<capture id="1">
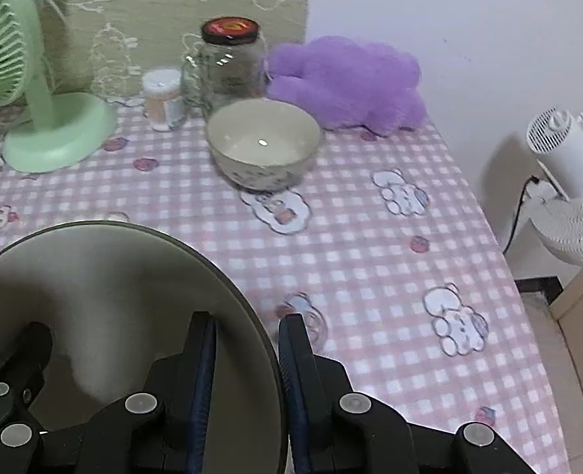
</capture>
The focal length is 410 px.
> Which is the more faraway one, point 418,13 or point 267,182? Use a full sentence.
Of point 418,13 and point 267,182, the one farther from the camera is point 418,13.
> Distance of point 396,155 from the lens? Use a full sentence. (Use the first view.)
Point 396,155 sits 53 centimeters from the camera.
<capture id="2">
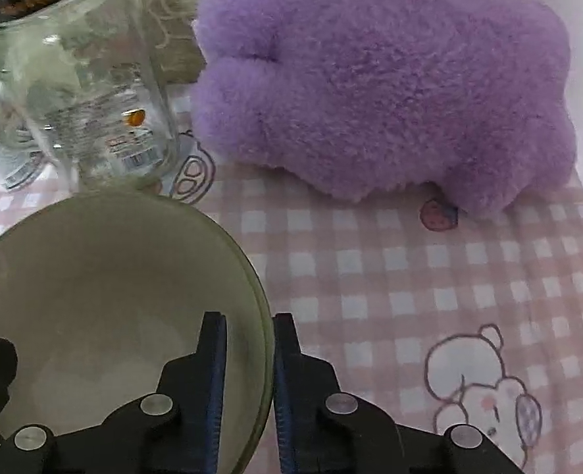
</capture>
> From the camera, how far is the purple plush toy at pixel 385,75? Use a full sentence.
The purple plush toy at pixel 385,75 lies at roughly 17 centimeters from the camera.
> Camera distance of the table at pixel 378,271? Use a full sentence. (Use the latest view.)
The table at pixel 378,271 is at a depth of 20 centimeters.
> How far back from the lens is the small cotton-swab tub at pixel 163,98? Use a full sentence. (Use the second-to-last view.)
The distance between the lens and the small cotton-swab tub at pixel 163,98 is 47 centimeters.
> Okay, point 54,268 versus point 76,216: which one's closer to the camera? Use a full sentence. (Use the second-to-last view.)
Between point 54,268 and point 76,216, the one that comes first in depth is point 54,268.
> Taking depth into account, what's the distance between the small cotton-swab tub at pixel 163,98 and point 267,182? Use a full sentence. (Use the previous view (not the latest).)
The estimated distance from point 267,182 to the small cotton-swab tub at pixel 163,98 is 19 centimeters.
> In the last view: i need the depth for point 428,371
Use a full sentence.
Point 428,371 lies at roughly 18 centimeters from the camera.
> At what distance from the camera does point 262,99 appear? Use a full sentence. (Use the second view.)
Seen from the camera, point 262,99 lies at a depth of 19 centimeters.
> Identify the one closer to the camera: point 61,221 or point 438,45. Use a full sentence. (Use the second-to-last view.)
Between point 61,221 and point 438,45, the one more in the foreground is point 61,221.
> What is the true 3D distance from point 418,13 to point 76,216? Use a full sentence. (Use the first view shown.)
Between point 418,13 and point 76,216, the distance is 55 centimeters.
